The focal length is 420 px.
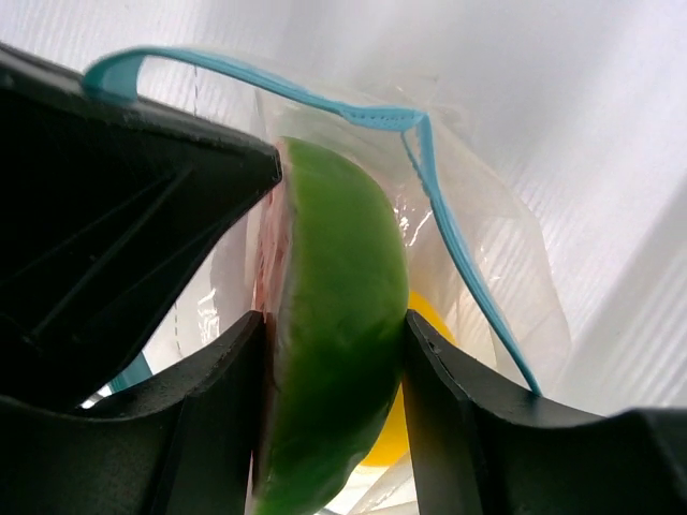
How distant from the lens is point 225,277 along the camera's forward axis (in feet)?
0.757

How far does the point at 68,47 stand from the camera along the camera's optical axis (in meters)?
0.213

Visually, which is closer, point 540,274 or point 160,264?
point 160,264

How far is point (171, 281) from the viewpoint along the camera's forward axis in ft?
0.341

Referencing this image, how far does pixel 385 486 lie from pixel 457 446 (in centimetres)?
19.2

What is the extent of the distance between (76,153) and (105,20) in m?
0.184

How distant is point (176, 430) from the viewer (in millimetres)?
61

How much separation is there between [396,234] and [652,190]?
0.146m

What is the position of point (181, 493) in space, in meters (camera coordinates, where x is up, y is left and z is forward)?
(-0.036, 0.025, 0.065)

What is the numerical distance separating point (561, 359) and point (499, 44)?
161 mm

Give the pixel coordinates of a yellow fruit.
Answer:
(389, 442)

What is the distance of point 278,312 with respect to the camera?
0.113 metres

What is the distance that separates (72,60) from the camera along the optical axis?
8.45 inches

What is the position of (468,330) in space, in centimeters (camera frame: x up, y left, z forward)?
(-3.7, -6.7, 22.4)

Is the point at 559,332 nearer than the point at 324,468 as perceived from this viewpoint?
No

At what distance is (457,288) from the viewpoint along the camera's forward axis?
0.219 m

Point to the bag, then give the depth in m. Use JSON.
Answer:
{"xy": [505, 269], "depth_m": 0.214}

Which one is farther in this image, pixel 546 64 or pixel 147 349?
pixel 147 349

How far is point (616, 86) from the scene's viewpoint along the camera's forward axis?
7.43 inches
